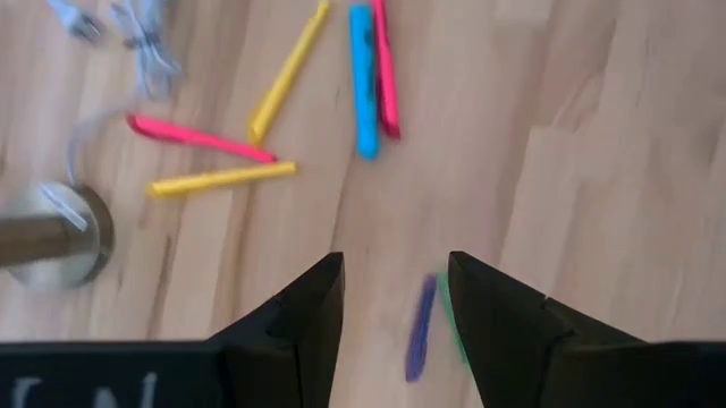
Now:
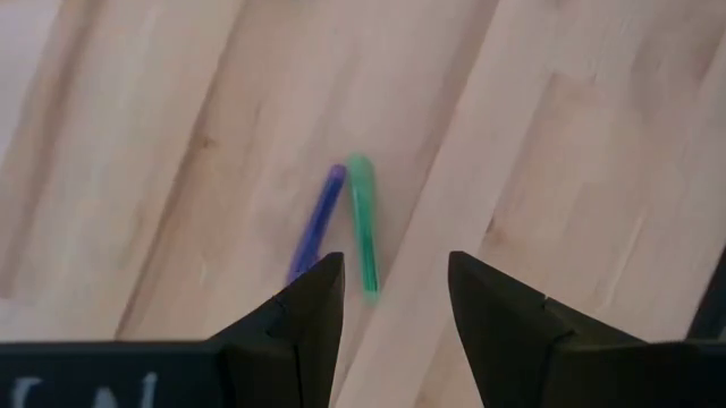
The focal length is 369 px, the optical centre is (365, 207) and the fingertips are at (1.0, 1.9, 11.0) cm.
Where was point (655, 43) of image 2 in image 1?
[665, 139]
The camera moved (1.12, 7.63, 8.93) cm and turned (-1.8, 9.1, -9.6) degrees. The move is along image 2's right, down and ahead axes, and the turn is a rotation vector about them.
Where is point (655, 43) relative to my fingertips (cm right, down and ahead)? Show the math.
Same point in image 1: (665, 139)
Lens distortion: small
Corrected for the turn = (665, 139) rotated by (1.8, -9.1, 9.6) degrees = (586, 176)
Shift in y = 176 - 43 = 133 px
Pixels from centre = 176 - 207 = -31 px
Depth = (focal length * move down - pixels from centre * move ahead) / shift = (369 * 7.63 - (-31) * 8.93) / 133 = (2815.47 - (-276.83)) / 133 = 3092.3 / 133 = 23.3 cm
Right of the camera ≈ 18.5 cm
Down from the camera ≈ -10.5 cm
From the fingertips = (right, down, depth) - fingertips = (18.5, -10.5, 23.3) - (1.0, 1.9, 11.0) = (17.5, -12.4, 12.3) cm
Is that point where the fingertips would close? no
